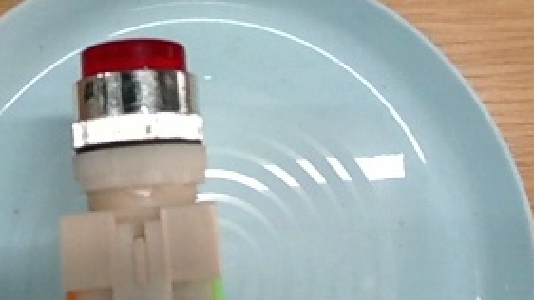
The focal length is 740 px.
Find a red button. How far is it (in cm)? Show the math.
Position in the image: (113, 54)
Edges: (83, 60), (185, 52)
Size in pixels = sqrt((185 - 83)^2 + (60 - 52)^2) = 102 px
Physical size: about 2.1 cm
Distance from the camera = focal length * physical size / size in pixels = 740 * 2.1 / 102 = 15.2 cm
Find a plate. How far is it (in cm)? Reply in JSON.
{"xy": [379, 242], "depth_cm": 21.9}
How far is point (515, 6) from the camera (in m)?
0.246
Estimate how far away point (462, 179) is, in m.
0.219
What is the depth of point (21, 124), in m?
0.209
